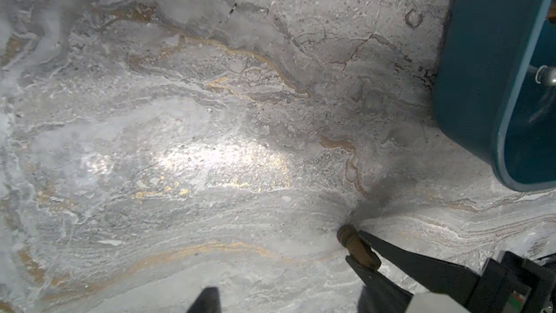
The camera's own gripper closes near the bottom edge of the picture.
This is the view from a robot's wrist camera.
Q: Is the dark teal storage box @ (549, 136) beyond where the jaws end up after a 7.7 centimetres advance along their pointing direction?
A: yep
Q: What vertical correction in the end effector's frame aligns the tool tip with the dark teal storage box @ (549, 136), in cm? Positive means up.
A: -3.0
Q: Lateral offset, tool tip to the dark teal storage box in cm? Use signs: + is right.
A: 21.3
